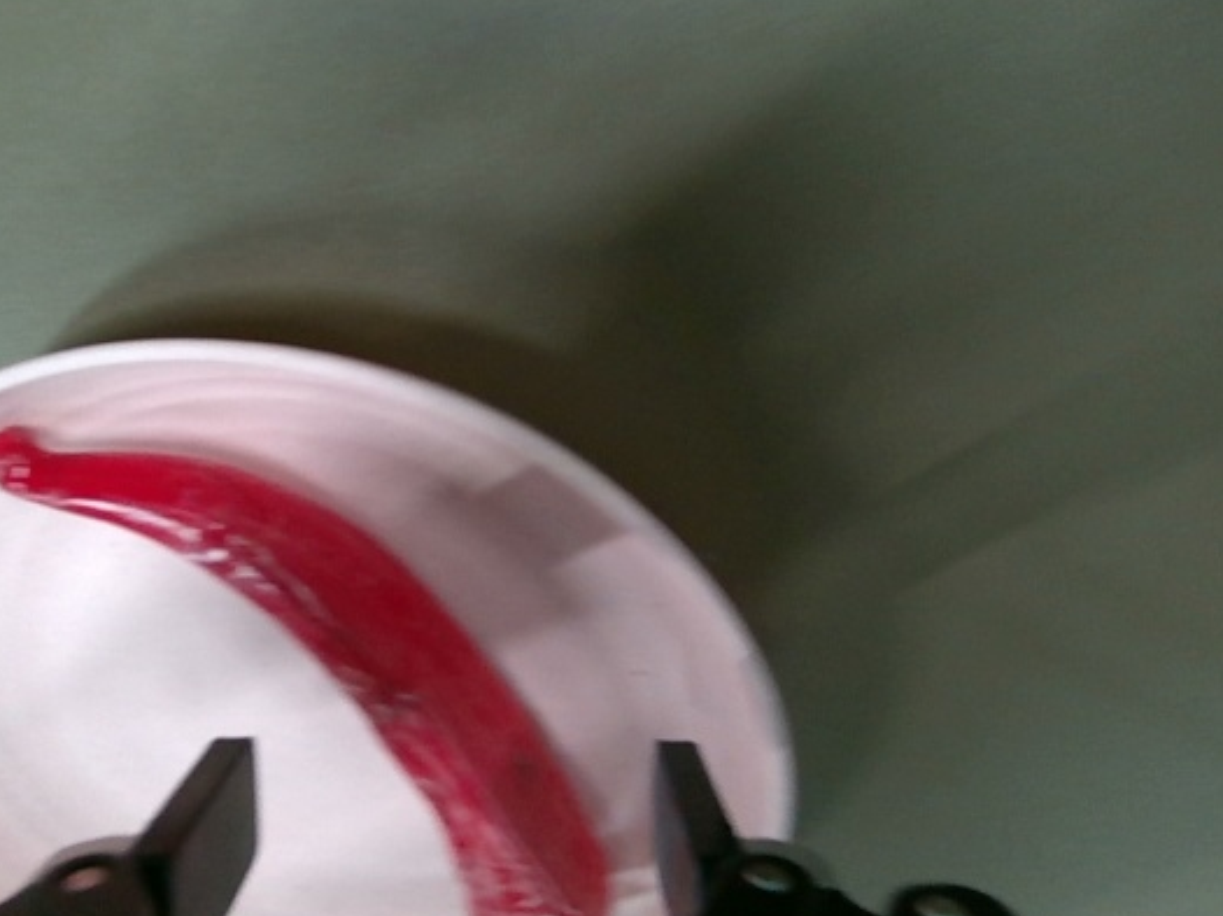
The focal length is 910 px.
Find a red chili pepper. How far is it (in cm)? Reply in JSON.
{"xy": [450, 719], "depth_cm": 15.7}
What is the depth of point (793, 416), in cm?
15.9
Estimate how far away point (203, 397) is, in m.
0.158
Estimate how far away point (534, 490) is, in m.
0.157
